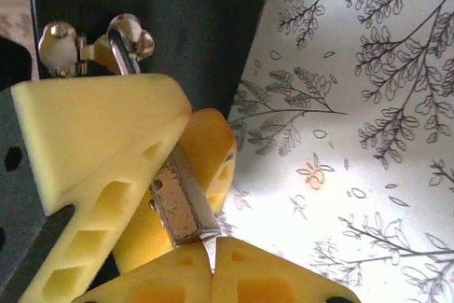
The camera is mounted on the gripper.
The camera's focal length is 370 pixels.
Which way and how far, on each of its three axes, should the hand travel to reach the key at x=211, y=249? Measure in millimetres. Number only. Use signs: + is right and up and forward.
[+0, +9, -6]

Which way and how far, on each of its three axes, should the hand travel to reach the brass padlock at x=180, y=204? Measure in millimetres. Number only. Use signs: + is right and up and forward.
[-8, +15, +3]

